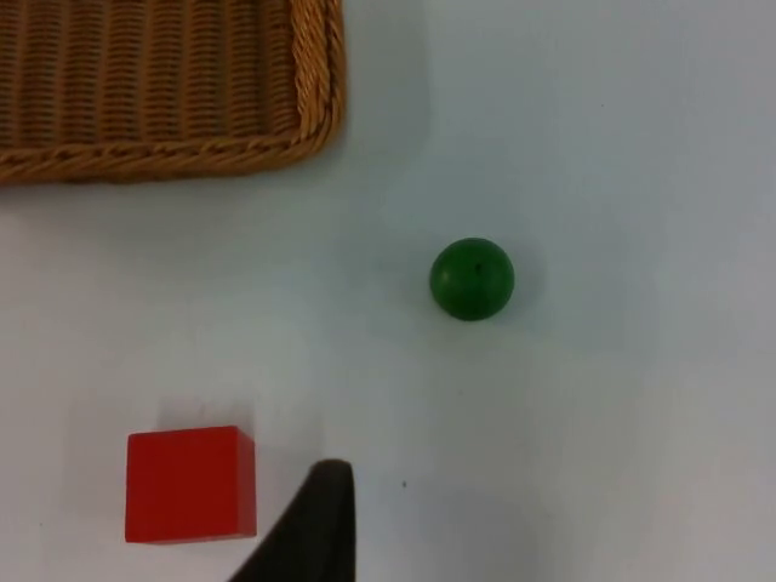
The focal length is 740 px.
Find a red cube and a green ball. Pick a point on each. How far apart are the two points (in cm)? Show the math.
Red cube: at (192, 483), depth ~ 33.0 cm
Green ball: at (473, 279), depth ~ 37.8 cm
Difference in the image plane ~ 16.0 cm
Depth difference = 37.8 - 33.0 = 4.8 cm
Straight-line distance = sqrt(difference in the image plane**2 + depth difference**2) = sqrt(16.0**2 + 4.8**2) = 16.7 cm
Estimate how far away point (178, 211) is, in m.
0.432
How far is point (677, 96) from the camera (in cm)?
45.3
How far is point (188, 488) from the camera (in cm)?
32.9
